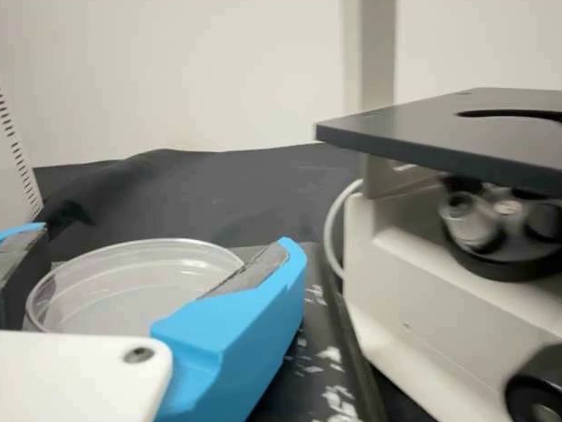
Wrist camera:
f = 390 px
Along the camera's viewing axis, the black square stage at pixel (464, 130) is 22 cm out.
Along the camera's viewing axis, the spot at (15, 207) is 57 cm out.
Along the camera's viewing axis, the spot at (460, 160) is 18 cm out.
Along the camera's viewing axis, the spot at (232, 130) is 107 cm out.
Along the camera's viewing axis, the spot at (106, 25) is 98 cm out.
